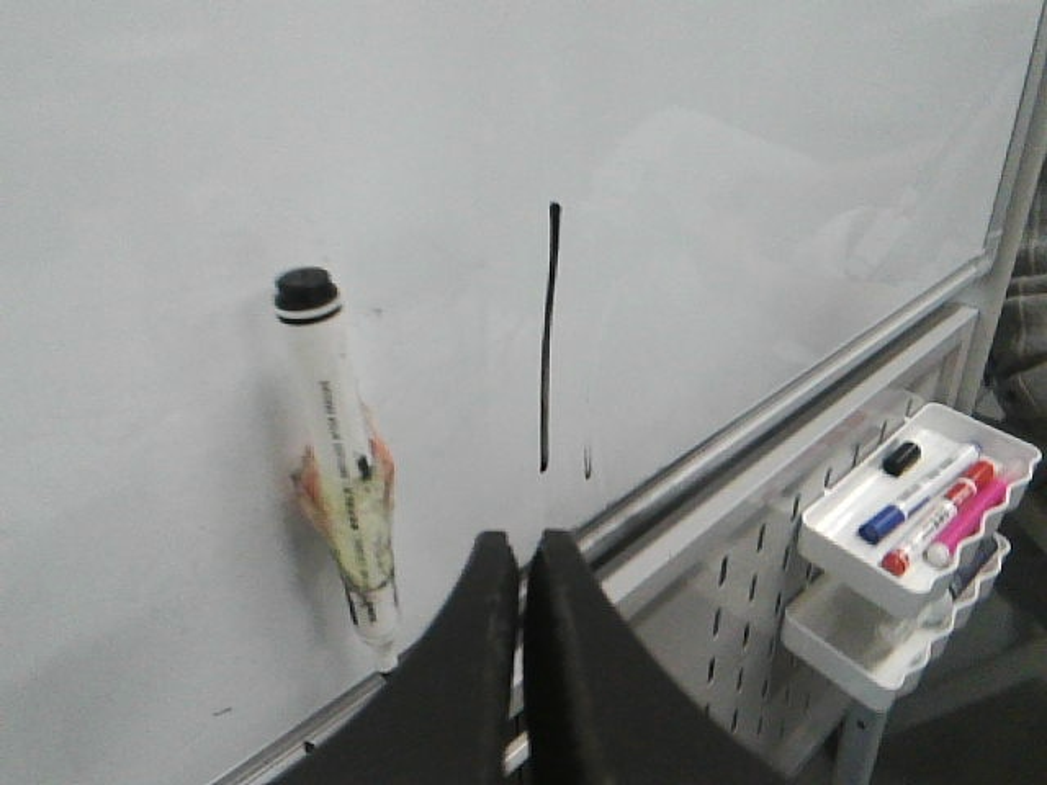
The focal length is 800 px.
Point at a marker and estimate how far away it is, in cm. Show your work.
Pixel: (354, 506)
Endpoints: (319, 475), (373, 463)
Apparent size = √((373 - 319)² + (475 - 463)²) = 55 px
True size ≈ 1.4 cm
Depth = focal length × true size / apparent size = 800 × 1.4 / 55 = 20.4 cm
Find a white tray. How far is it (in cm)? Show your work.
Pixel: (830, 543)
Endpoints: (867, 458), (972, 547)
Apparent size = √((972 - 867)² + (547 - 458)²) = 138 px
True size ≈ 9.4 cm
Depth = focal length × true size / apparent size = 800 × 9.4 / 138 = 54.5 cm
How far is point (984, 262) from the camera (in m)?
0.591
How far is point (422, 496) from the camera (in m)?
0.269
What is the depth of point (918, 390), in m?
0.630
